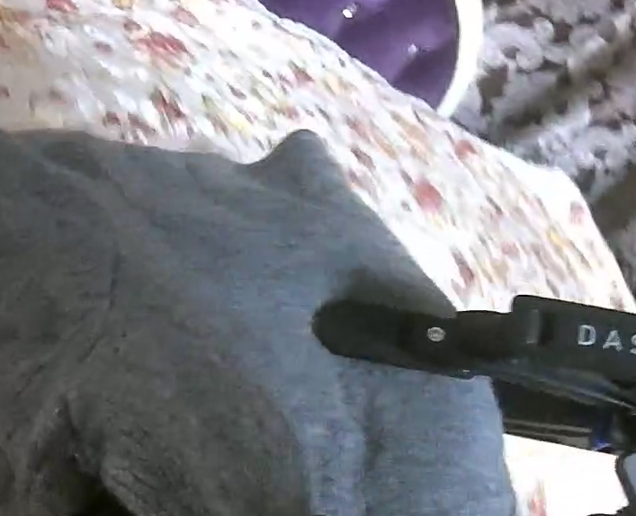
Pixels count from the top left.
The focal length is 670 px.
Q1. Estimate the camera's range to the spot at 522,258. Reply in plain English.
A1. It's about 0.626 m away.

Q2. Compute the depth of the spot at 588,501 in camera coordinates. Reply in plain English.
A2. The spot at 588,501 sits about 0.442 m away.

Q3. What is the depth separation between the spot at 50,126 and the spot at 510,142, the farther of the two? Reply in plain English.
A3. Something like 0.669 m.

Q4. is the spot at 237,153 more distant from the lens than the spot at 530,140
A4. No.

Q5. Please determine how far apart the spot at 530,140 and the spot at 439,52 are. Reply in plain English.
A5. Around 0.233 m, point to point.

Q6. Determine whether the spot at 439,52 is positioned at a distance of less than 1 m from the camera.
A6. Yes.

